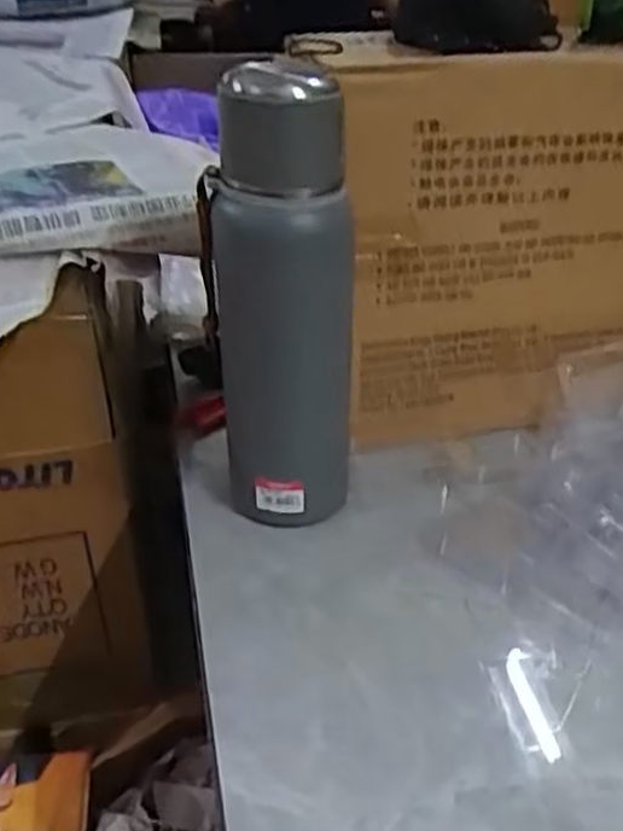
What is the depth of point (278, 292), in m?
0.50
